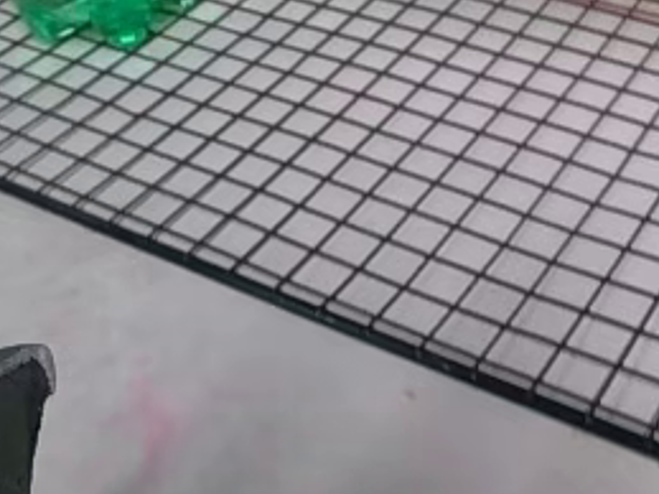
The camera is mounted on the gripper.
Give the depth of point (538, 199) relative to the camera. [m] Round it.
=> 0.25
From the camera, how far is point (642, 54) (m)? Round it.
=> 0.29
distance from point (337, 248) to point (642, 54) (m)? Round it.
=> 0.12
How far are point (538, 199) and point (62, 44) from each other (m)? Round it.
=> 0.17
